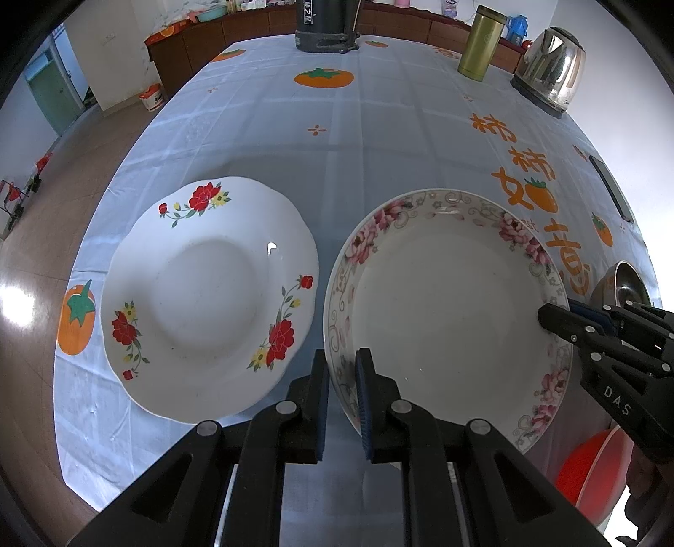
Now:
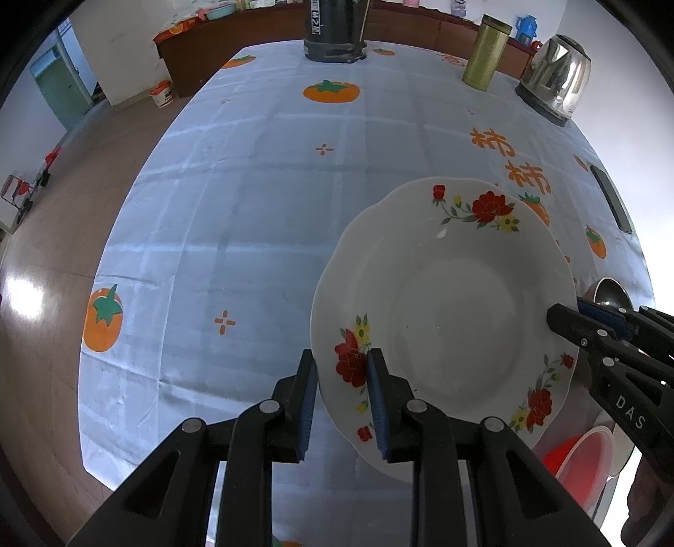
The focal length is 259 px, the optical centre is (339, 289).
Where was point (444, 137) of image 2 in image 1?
[443, 121]
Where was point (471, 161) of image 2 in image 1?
[473, 144]
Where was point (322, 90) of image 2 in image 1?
[314, 76]
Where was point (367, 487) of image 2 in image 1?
[379, 508]
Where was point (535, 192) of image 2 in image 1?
[541, 177]
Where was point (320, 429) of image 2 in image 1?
hidden
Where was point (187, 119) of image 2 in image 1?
[173, 109]
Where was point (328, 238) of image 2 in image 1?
[322, 219]
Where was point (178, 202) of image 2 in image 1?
[158, 189]
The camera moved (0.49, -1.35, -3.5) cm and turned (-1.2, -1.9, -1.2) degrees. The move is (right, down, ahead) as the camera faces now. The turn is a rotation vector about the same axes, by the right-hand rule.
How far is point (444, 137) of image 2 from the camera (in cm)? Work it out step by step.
Same point in image 1: (443, 121)
Lens distortion: too large to triangulate
Depth ≈ 29.0 cm
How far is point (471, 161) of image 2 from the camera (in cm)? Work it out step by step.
Same point in image 1: (473, 144)
Lens distortion: too large to triangulate
Depth ≈ 27.6 cm
